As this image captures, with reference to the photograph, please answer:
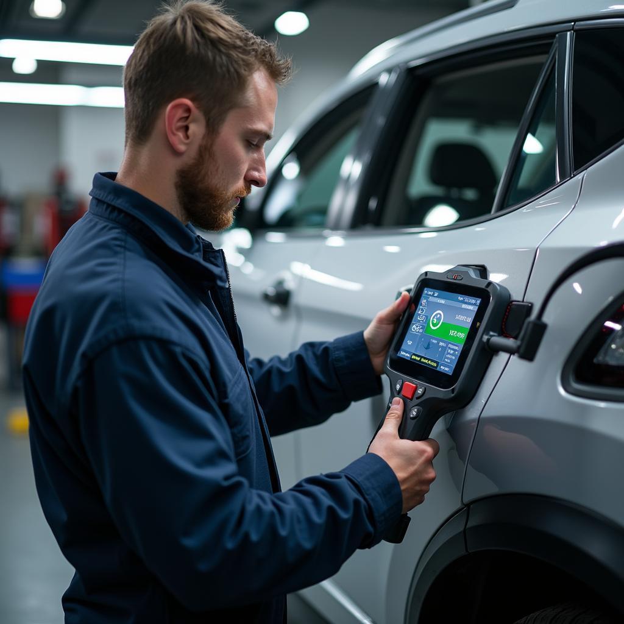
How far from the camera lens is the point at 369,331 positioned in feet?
4.78

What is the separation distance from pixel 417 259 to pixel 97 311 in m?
0.71

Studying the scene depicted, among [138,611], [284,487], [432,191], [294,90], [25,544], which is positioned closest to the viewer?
[138,611]

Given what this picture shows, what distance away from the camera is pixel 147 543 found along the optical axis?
0.92 meters

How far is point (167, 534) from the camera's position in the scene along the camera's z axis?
0.90 metres

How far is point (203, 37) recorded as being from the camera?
1.09 metres

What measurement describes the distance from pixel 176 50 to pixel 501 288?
631 mm

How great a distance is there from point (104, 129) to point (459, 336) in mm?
10379

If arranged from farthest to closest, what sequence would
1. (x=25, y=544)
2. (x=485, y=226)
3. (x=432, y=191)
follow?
(x=432, y=191) → (x=25, y=544) → (x=485, y=226)

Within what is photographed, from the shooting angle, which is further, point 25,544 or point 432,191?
point 432,191

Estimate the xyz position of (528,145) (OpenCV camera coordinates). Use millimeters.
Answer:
(428, -329, 1388)

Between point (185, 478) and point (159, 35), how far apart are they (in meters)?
0.69

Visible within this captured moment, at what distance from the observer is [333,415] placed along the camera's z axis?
168 centimetres

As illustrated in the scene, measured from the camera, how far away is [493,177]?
2316mm

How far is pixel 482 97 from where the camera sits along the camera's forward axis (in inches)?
118

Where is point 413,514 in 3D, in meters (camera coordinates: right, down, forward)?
(0.19, 0.38, 1.32)

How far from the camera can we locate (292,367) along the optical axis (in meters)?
1.56

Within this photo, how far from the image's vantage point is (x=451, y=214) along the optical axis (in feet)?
6.75

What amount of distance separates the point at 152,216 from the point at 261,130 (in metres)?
0.24

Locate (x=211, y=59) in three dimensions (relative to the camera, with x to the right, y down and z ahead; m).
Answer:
(-0.16, -0.39, 1.08)

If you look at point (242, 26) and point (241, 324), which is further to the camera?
point (241, 324)

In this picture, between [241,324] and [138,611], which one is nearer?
[138,611]

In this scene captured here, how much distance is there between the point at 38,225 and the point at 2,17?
3.67 meters
